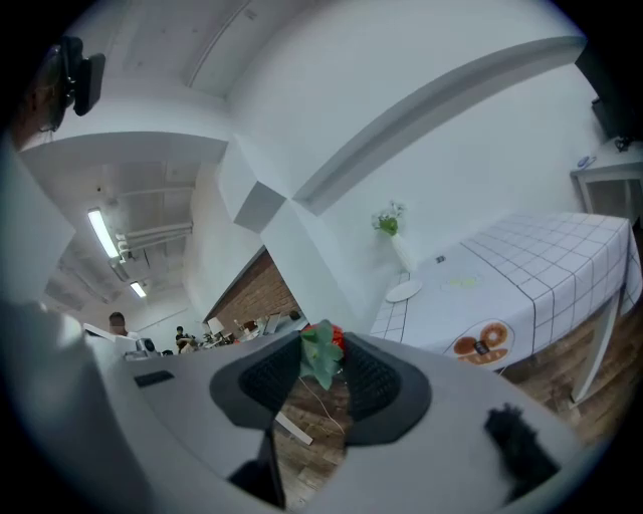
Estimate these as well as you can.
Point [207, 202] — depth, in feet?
roughly 5.2 feet
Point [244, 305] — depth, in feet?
roughly 6.3 feet
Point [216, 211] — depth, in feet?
roughly 4.9 feet
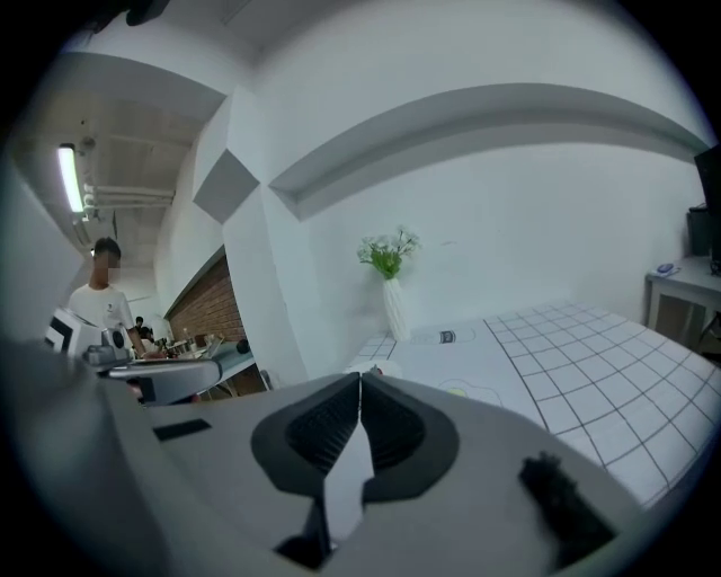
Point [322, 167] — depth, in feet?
roughly 1.9 feet
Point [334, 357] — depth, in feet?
roughly 2.5 feet
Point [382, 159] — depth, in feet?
roughly 1.8 feet
